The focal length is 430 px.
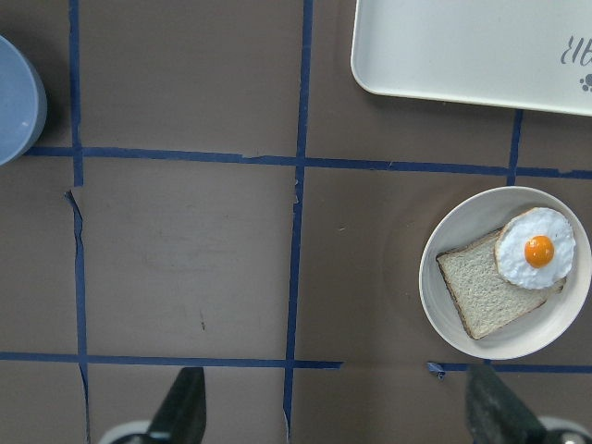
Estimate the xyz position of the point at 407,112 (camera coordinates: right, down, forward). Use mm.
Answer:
(111, -117, 463)

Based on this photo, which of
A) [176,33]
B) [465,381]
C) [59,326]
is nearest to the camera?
[176,33]

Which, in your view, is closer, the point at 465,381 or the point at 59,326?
the point at 59,326

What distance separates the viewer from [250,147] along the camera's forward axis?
46.3cm

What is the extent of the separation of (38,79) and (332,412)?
0.490 m

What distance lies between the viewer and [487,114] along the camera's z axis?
467mm

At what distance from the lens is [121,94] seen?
44.4cm

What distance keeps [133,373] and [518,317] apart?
0.451 m

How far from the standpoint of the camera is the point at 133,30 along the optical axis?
1.414 ft

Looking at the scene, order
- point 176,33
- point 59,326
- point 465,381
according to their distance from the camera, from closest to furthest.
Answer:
point 176,33, point 59,326, point 465,381

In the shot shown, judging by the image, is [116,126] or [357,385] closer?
[116,126]

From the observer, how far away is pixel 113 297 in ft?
1.611

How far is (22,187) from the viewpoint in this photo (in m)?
0.459

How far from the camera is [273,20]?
43.6 centimetres

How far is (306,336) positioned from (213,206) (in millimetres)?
187

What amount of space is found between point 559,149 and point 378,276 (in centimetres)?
24.5

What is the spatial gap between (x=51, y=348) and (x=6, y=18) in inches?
13.97

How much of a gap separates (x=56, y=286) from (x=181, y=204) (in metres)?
0.171

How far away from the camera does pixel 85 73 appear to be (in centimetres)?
43.7

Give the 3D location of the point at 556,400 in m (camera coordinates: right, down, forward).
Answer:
(0.320, 0.226, 0.544)

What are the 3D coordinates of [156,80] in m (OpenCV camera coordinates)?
(-0.150, -0.146, 0.443)

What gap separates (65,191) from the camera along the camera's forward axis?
0.463 m

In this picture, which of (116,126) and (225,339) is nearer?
(116,126)
